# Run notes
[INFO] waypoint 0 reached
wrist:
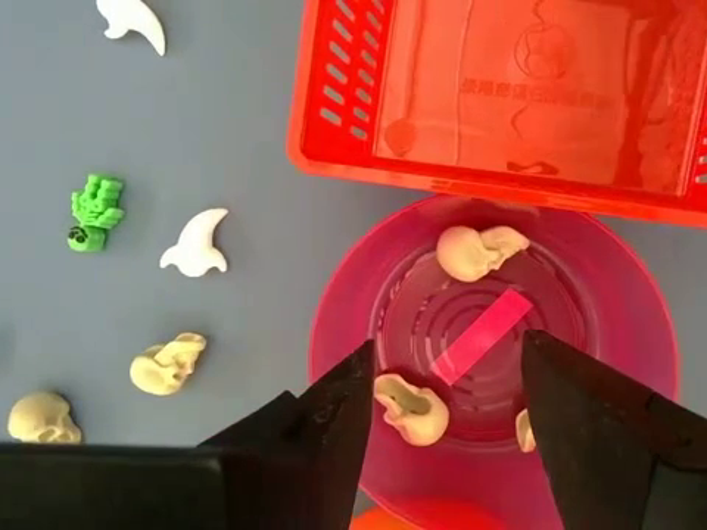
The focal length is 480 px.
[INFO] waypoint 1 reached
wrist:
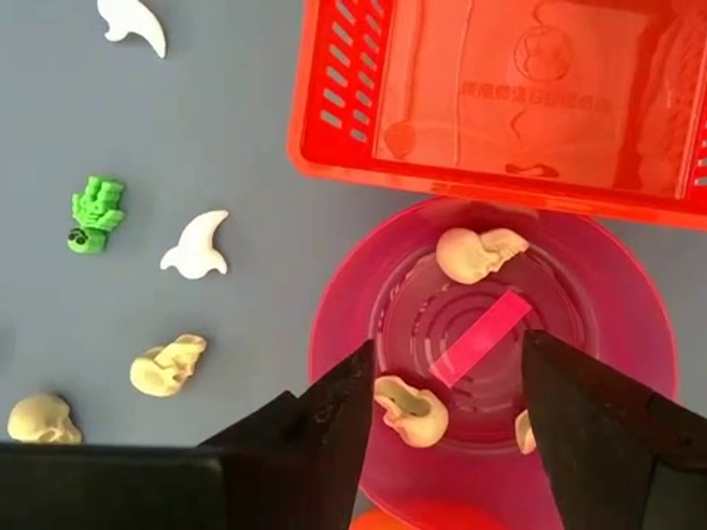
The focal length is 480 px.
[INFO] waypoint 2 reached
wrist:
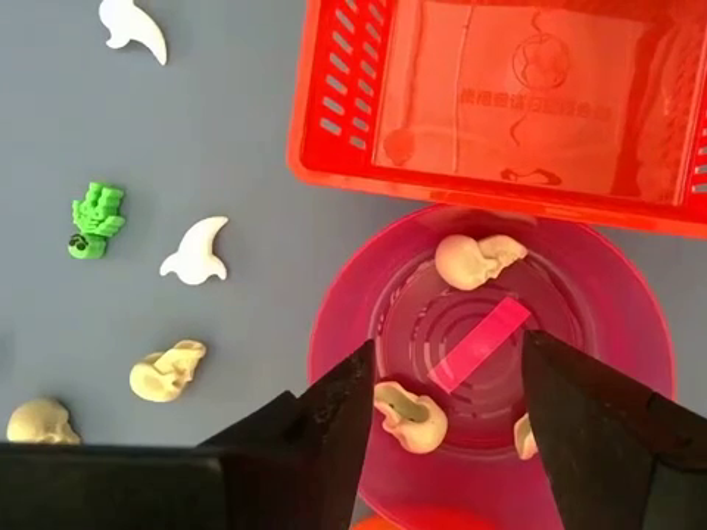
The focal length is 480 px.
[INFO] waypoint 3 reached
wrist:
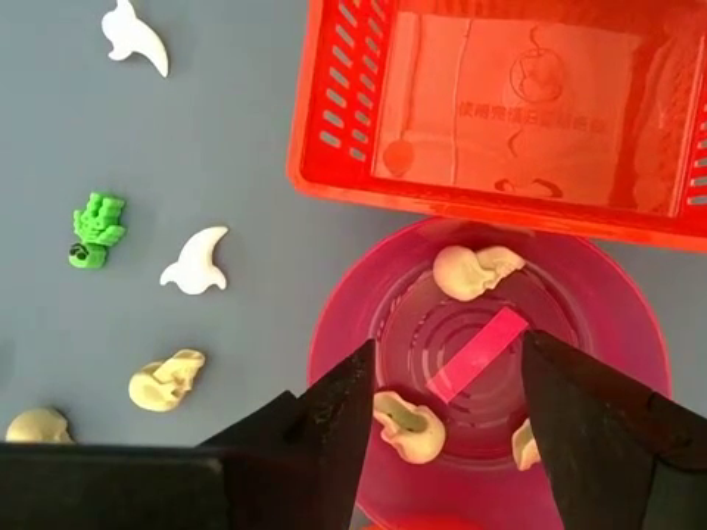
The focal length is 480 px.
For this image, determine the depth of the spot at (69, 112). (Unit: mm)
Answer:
231 mm.
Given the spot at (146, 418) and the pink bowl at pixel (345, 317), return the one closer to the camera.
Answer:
The pink bowl at pixel (345, 317), it seems.
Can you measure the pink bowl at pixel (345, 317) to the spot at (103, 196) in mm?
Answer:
125 mm
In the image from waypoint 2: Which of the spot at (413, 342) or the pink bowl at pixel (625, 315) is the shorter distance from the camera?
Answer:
Going with the pink bowl at pixel (625, 315).
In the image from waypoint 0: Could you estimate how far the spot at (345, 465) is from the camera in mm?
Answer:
Looks like 74 mm.
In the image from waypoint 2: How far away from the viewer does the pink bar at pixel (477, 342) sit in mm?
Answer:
Maybe 193 mm.
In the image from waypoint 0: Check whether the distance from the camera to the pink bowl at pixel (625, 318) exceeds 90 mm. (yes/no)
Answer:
Yes.
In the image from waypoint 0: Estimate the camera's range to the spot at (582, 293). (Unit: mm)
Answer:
About 180 mm from the camera.
